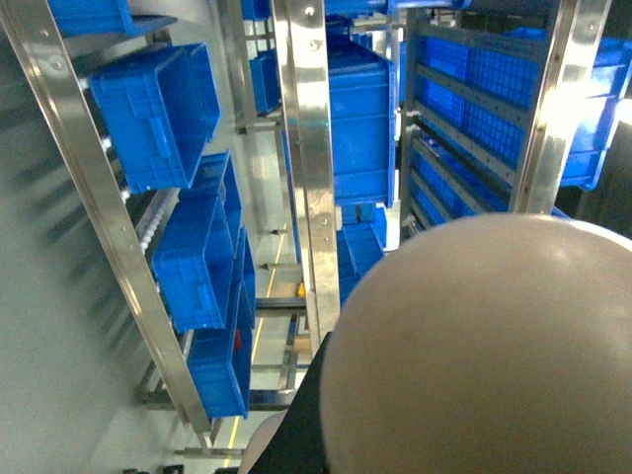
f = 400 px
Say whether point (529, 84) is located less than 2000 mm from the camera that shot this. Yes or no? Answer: Yes
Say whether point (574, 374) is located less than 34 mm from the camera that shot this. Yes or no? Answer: No
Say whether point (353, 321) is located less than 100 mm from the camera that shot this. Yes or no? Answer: Yes
